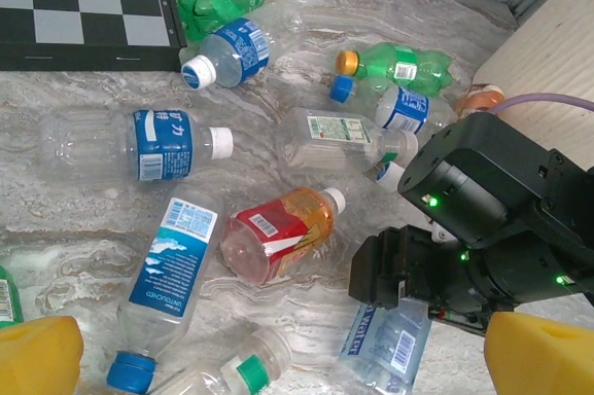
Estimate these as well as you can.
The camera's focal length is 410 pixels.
Q1. Suppose the blue-labelled bottle at <158, 303> and the green bottle at <212, 2> were aligned directly in front of the lens, one behind the other. Which would hide the other, the blue-labelled bottle at <158, 303> or the green bottle at <212, 2>?
A1. the blue-labelled bottle

Q2. Pushing the chessboard at <31, 4> from its right side in the image, would it travel toward the middle or the edge of the photo?
A2. the edge

Q3. Were the two exactly the same model, which would appear tinier in this gripper's view, the blue-labelled bottle at <158, 303> or the green bottle at <212, 2>?
A3. the green bottle

